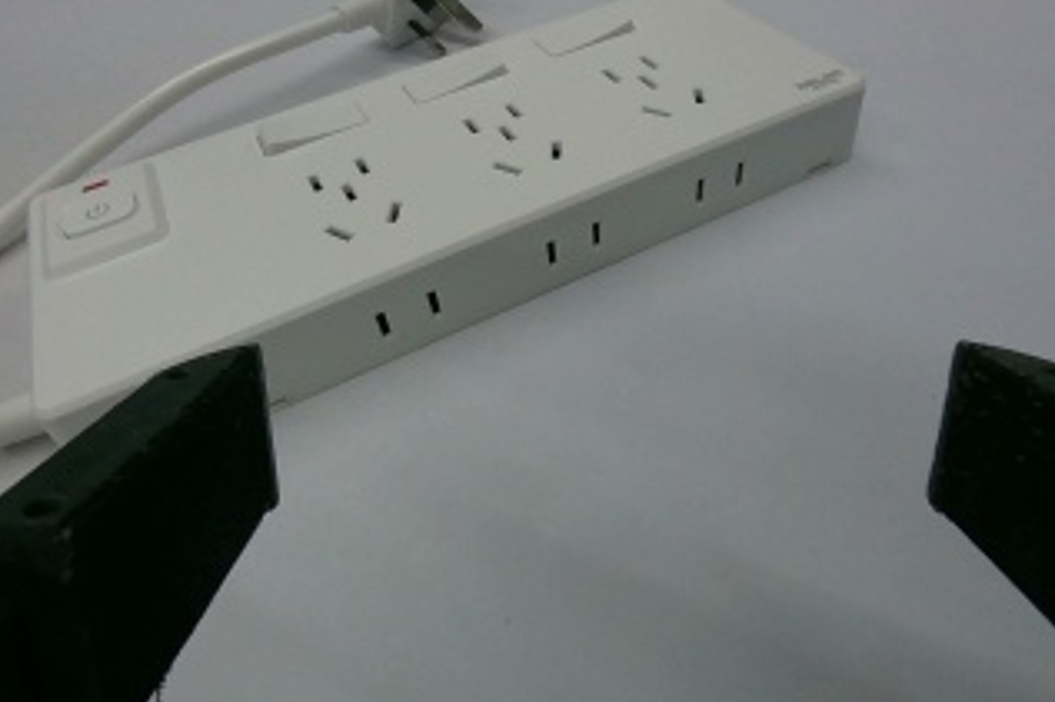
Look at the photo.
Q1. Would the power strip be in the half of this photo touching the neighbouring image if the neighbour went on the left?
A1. yes

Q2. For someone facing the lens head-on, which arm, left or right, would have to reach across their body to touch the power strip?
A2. left

